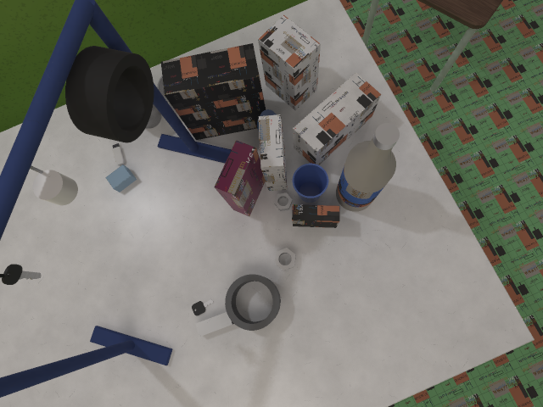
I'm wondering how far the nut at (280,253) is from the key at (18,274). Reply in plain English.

Straight line: 44.0 centimetres.

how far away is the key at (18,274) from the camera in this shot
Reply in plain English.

It's about 39.6 centimetres away.

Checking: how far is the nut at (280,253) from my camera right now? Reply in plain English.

About 73.5 centimetres.

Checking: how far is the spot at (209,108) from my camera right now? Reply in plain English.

That's 70.2 centimetres.

